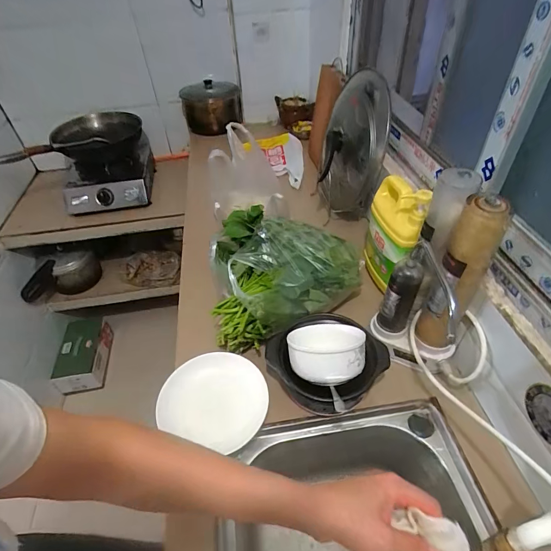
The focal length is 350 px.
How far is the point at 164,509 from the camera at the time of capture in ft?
1.137

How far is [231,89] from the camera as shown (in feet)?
4.521

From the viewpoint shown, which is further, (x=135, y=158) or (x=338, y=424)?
(x=135, y=158)

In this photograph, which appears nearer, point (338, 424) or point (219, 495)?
point (219, 495)

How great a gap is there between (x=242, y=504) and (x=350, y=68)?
107.5cm

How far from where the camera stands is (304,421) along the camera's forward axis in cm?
58.3

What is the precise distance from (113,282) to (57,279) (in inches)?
8.13

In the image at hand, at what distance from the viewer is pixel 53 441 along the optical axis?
0.304 meters

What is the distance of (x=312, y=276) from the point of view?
0.641 meters

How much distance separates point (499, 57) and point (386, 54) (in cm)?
44.0

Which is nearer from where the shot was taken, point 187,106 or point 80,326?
point 187,106

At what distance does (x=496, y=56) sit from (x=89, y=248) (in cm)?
155.7

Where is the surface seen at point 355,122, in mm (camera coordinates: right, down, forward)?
(189, -359, 831)

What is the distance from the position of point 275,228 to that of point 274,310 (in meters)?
0.166

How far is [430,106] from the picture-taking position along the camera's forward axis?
69.0 cm

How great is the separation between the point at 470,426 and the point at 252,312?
399 millimetres

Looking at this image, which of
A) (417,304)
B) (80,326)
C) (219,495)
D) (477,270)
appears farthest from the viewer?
(80,326)

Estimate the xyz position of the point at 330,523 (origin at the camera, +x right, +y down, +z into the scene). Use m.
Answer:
(0.050, 0.223, 0.318)

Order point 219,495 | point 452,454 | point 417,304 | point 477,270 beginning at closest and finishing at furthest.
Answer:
point 219,495, point 477,270, point 452,454, point 417,304

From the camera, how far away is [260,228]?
673 millimetres

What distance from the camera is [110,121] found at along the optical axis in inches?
54.99

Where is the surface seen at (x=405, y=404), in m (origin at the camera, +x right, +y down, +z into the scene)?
(0.219, 0.217, 0.597)

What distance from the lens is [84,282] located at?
1461 millimetres
